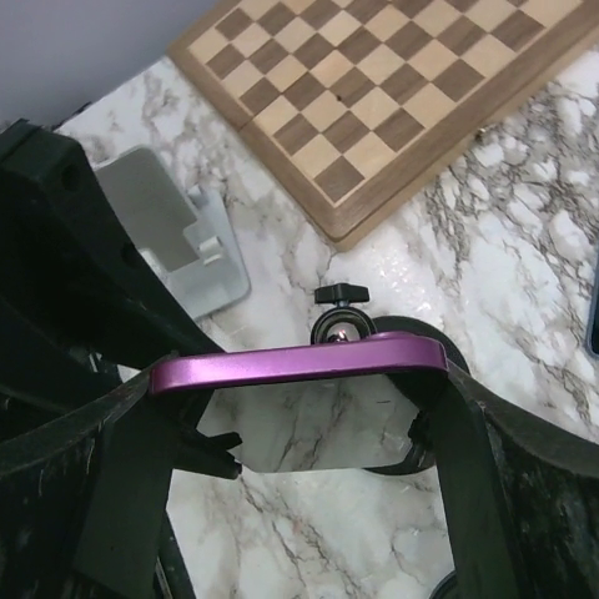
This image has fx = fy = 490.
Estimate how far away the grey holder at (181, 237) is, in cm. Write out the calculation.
Actual size ~ 14.1 cm
Opposite edges: (132, 148), (229, 304)
Apparent size = sqrt((229 - 132)**2 + (304 - 148)**2) = 184 px
Depth = focal length * actual size / apparent size = 490 * 14.1 / 184 = 37.5 cm
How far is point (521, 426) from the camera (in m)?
0.089
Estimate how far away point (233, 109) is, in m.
0.436
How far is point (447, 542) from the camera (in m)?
0.322
